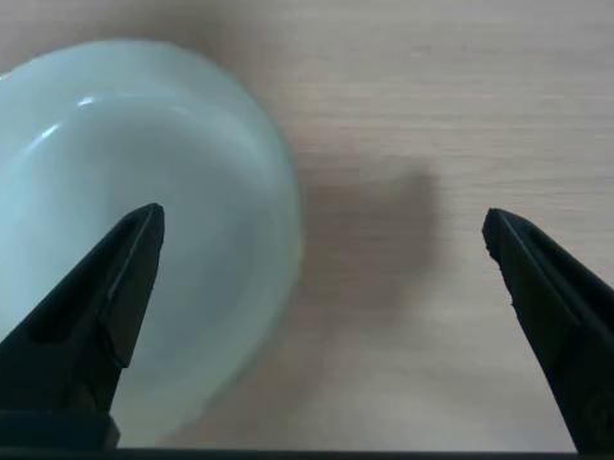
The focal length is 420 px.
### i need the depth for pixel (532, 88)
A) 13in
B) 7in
B

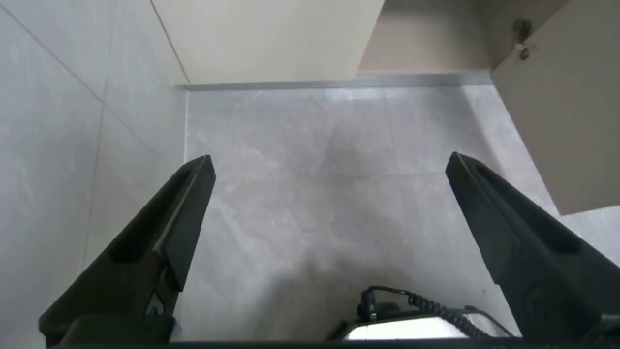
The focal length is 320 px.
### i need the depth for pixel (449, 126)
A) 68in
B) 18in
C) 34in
C

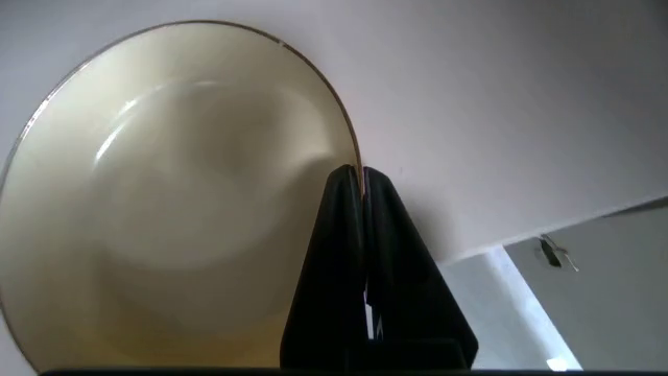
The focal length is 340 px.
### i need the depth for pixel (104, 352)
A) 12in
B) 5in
B

